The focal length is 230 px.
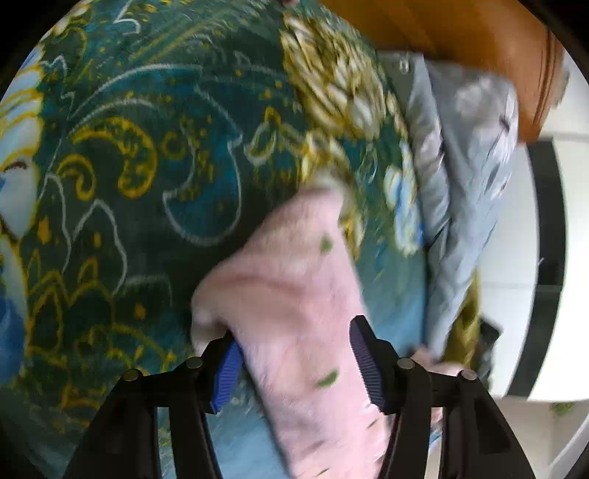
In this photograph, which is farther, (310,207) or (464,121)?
(464,121)

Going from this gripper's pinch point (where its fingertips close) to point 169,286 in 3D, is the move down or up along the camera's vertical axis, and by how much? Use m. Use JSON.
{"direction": "up", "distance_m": 0.020}

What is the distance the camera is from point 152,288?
0.329ft

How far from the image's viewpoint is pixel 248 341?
0.105 metres

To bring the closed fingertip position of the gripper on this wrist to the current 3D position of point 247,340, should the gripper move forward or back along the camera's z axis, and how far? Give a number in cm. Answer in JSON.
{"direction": "back", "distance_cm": 2.5}

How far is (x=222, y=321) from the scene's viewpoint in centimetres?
10.5

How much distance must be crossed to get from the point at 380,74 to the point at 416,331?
19.11 inches

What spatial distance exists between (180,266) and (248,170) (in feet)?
0.250

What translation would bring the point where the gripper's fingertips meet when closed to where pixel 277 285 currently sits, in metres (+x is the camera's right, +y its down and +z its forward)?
(-0.011, -0.020, -0.008)

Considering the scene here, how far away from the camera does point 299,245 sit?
131mm

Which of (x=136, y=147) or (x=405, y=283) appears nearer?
(x=136, y=147)

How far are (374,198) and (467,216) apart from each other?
0.789 ft

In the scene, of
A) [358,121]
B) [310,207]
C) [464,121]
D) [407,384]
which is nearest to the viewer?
[407,384]

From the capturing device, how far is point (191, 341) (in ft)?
0.371

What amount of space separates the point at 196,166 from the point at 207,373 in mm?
108

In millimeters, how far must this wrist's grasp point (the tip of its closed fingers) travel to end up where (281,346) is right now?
22

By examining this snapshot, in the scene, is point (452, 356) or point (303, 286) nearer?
point (303, 286)

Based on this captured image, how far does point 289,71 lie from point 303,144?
0.255 ft

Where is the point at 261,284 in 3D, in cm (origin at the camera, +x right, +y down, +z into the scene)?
(-1.9, 1.4, 11.8)

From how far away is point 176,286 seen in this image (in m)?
0.110

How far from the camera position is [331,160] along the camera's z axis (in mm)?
201

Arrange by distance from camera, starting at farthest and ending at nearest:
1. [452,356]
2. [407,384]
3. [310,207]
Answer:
1. [452,356]
2. [310,207]
3. [407,384]

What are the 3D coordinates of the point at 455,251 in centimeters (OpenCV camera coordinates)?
(29.7, -1.3, 35.0)

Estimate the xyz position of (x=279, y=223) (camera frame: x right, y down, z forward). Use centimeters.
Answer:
(-1.1, -2.0, 13.0)

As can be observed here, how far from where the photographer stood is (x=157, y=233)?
0.101m

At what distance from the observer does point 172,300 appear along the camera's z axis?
108mm

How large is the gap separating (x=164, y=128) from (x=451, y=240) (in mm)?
449
